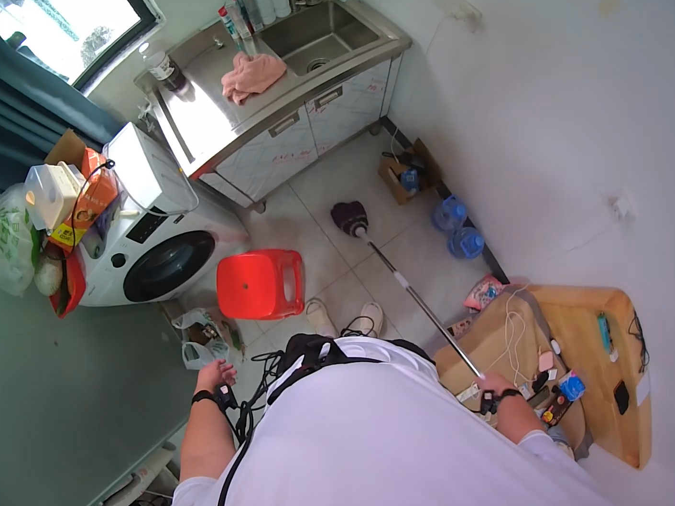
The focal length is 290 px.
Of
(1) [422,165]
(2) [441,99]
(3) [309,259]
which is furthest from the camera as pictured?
(3) [309,259]

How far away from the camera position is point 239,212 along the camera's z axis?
1.450 m

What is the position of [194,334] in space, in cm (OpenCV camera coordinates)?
(-69.3, 38.7, 125.8)

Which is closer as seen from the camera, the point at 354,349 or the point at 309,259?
the point at 354,349

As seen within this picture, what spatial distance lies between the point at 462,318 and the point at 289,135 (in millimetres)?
1191

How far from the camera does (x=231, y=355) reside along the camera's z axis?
49.97 inches

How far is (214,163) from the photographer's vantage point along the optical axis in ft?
2.703

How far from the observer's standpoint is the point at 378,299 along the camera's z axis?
1.402 meters

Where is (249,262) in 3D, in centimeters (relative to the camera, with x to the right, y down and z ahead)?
(-33.3, 3.3, 107.8)

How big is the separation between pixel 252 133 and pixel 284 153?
0.842ft

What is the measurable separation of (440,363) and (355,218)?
759mm

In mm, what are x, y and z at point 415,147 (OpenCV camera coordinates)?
(369, -507, 1311)

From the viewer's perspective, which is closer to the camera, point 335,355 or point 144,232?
point 335,355

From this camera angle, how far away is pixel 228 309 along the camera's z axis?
3.485 ft

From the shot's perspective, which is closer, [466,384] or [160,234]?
[160,234]

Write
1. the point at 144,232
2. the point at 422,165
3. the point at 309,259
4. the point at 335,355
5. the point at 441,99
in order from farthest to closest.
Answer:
the point at 309,259 > the point at 422,165 > the point at 441,99 > the point at 144,232 > the point at 335,355

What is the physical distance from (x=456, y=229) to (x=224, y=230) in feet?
3.674

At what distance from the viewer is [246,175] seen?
1023 millimetres

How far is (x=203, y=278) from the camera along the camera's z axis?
140.3 cm

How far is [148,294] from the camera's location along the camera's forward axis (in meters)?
1.035

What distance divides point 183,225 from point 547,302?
1353mm

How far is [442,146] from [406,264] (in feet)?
1.998

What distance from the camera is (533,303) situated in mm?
980
